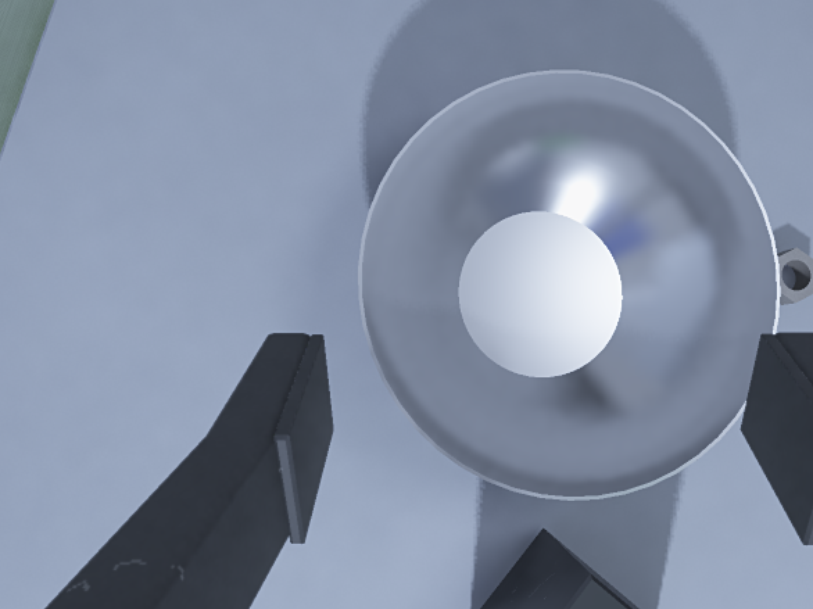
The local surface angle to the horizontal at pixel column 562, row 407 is 38°.
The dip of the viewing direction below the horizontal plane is 85°.
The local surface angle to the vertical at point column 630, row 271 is 56°.
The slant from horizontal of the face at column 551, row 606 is 90°.
